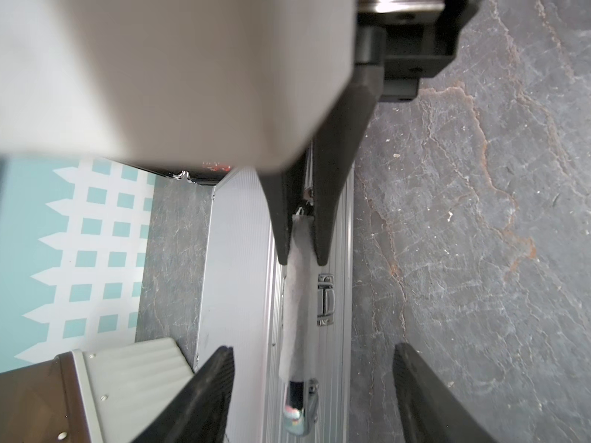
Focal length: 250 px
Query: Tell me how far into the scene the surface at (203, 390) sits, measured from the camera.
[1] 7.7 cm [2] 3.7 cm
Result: [1] 7.7 cm
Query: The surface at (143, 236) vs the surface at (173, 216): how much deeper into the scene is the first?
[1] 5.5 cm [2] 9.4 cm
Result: [2] 9.4 cm
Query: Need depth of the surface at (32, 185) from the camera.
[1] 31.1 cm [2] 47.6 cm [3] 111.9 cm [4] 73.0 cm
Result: [2] 47.6 cm
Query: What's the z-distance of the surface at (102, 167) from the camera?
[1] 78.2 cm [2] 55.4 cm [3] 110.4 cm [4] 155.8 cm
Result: [2] 55.4 cm
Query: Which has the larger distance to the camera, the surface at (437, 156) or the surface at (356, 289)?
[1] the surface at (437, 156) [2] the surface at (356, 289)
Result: [2] the surface at (356, 289)
